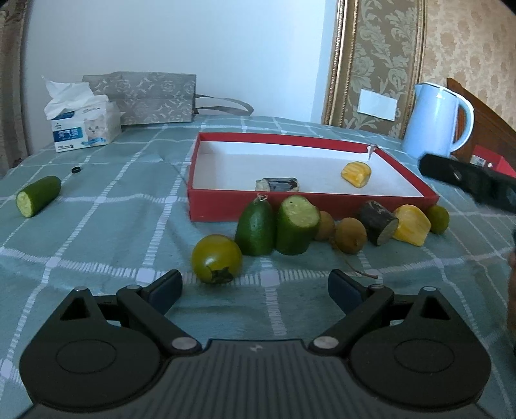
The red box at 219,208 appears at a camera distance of 21.5 centimeters.
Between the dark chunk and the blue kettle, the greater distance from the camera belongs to the blue kettle.
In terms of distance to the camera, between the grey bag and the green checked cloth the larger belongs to the grey bag.
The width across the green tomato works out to 3.4 centimeters.
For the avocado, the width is 3.0 centimeters.
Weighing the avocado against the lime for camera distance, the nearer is the avocado.
